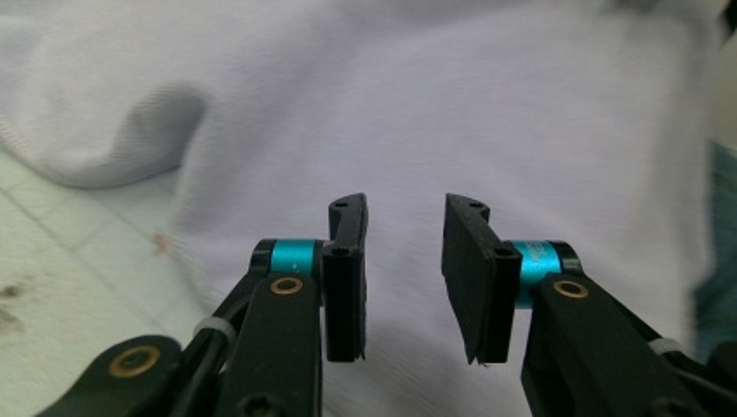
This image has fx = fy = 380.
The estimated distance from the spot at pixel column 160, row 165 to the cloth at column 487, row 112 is 0.16 metres.
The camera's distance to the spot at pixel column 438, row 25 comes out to 0.24 metres.
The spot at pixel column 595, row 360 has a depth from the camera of 0.05 metres.
